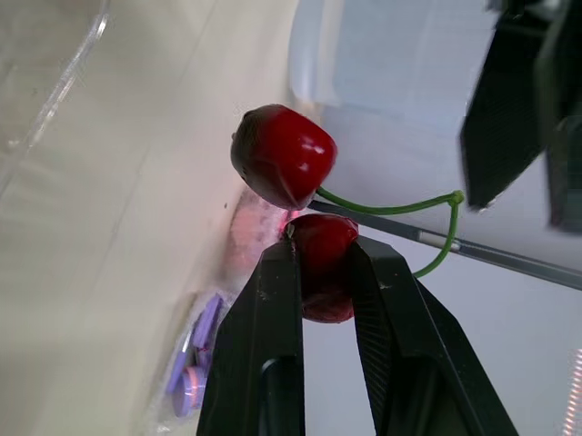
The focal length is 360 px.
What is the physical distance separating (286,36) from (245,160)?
405mm

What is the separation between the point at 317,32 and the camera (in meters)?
0.446

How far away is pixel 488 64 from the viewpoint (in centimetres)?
12.5

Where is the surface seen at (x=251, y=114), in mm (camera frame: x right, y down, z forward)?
(-10, -27, 94)

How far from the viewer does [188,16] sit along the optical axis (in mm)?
265

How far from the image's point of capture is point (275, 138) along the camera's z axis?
0.292 ft

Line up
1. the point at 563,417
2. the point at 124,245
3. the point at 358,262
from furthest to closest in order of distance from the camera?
the point at 563,417 → the point at 124,245 → the point at 358,262

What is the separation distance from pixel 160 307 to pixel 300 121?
12.00 inches

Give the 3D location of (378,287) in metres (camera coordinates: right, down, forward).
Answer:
(0.017, 0.013, 0.068)

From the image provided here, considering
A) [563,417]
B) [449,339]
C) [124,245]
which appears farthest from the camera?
[563,417]

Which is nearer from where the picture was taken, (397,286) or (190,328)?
(397,286)

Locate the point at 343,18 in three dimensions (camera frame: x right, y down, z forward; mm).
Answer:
(65, -247, 437)

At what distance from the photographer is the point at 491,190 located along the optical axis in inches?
5.06

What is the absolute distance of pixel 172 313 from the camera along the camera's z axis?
37.0 centimetres

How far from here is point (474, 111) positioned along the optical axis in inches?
5.14

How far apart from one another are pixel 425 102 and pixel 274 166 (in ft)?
1.349

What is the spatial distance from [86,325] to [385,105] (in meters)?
0.408

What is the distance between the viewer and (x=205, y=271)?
0.413 metres

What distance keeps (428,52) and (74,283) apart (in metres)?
0.430

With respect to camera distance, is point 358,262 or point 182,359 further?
point 182,359

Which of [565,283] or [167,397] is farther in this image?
[565,283]

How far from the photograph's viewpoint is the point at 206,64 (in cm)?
30.2

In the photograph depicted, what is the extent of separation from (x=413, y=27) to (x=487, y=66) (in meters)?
0.348
